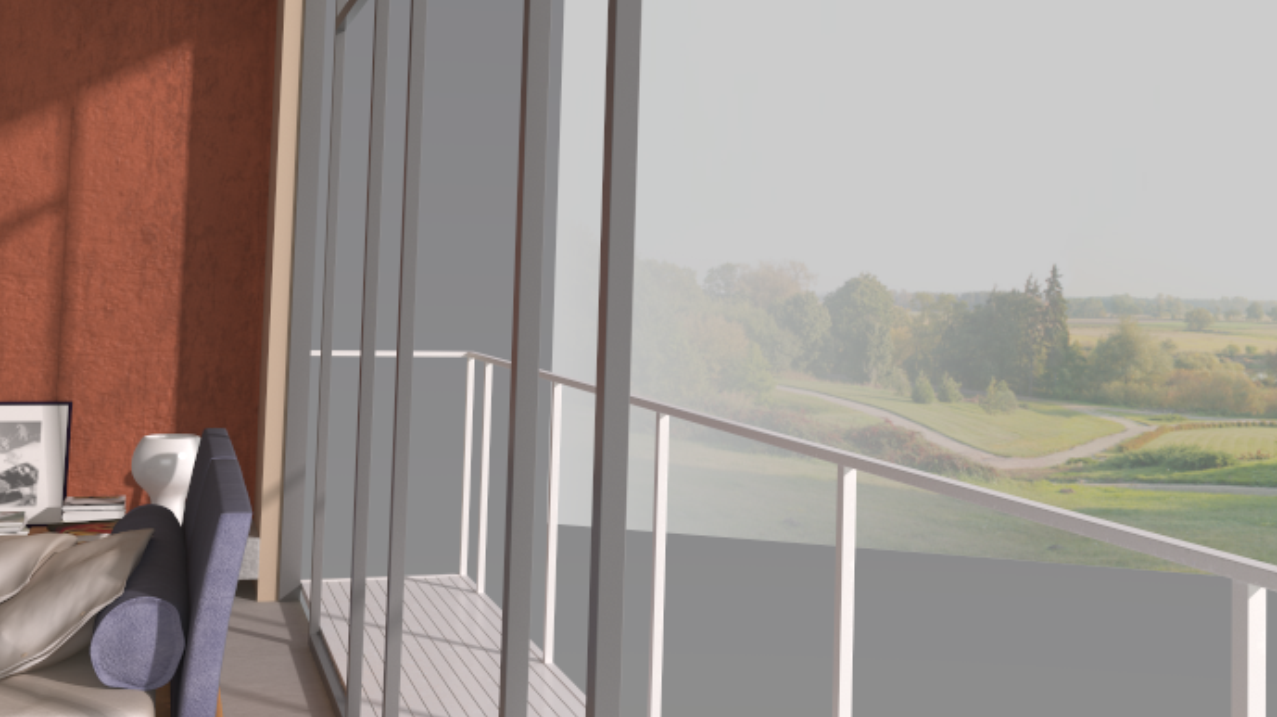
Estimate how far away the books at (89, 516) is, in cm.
709.8
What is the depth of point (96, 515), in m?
7.081
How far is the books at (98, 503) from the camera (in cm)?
710.8
